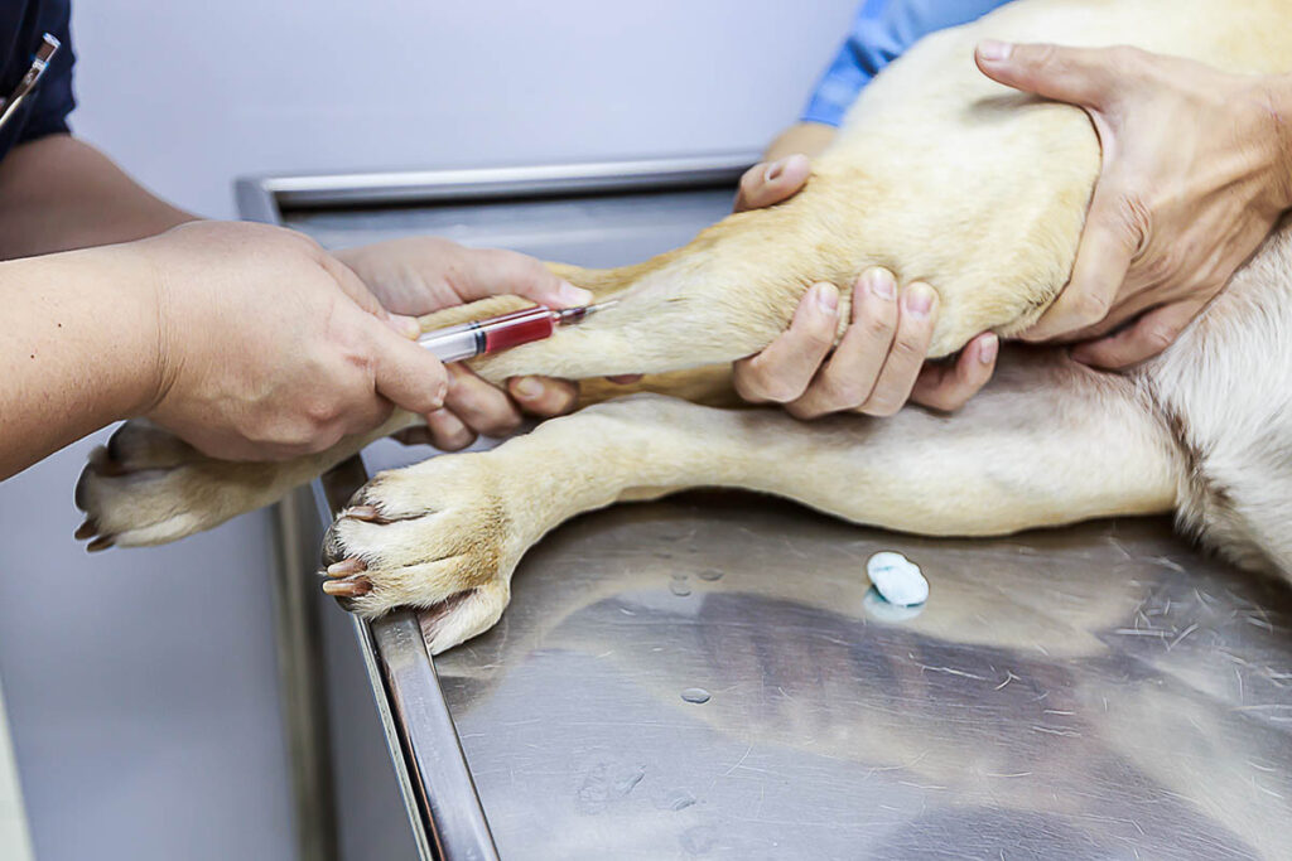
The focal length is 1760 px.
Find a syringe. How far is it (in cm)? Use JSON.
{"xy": [502, 330], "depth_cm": 70.0}
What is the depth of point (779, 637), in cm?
66.5
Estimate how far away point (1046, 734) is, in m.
0.630
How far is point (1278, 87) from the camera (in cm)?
70.0
